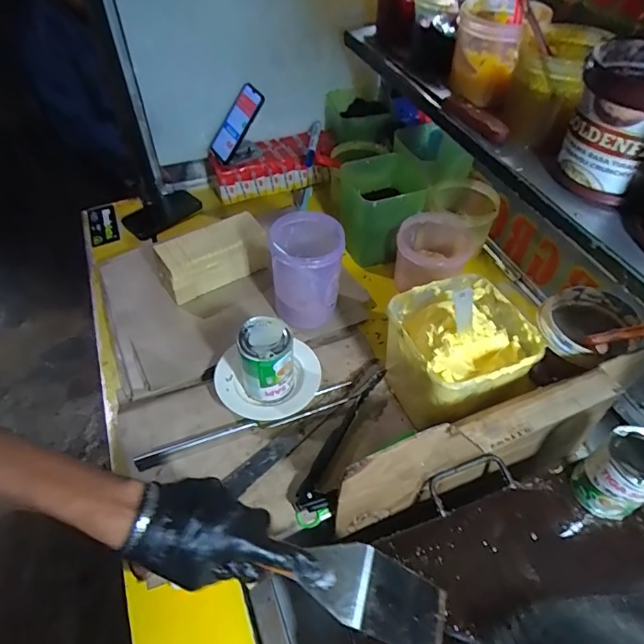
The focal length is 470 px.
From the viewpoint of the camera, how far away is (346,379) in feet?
2.258

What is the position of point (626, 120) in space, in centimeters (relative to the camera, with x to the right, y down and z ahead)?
(29.9, -19.8, 45.7)

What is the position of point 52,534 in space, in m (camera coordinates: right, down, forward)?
(-0.833, 0.656, 1.438)

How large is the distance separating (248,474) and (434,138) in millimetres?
713

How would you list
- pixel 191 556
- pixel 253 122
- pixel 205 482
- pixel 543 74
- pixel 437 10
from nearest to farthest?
pixel 191 556 < pixel 205 482 < pixel 543 74 < pixel 437 10 < pixel 253 122

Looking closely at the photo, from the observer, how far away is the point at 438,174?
0.848m

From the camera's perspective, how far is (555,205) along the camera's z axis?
531 millimetres

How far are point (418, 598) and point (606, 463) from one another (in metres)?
0.269

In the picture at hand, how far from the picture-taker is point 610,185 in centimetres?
51.3

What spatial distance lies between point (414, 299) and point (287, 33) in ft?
1.764

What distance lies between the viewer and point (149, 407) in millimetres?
660

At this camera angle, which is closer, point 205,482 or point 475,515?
point 205,482

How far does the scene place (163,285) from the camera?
0.792 metres

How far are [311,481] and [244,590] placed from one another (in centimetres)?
13.8

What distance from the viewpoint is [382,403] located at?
0.661 m

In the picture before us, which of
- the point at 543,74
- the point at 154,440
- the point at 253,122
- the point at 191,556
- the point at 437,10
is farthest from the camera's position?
the point at 253,122

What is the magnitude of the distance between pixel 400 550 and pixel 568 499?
0.232 m

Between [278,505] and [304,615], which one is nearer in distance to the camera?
[278,505]

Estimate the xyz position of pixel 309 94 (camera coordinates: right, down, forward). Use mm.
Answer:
(-25, -459, 940)

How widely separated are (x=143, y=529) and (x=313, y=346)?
0.399 m

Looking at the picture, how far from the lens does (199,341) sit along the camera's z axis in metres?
0.754

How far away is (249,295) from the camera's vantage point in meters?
0.797

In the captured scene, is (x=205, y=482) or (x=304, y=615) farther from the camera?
(x=304, y=615)
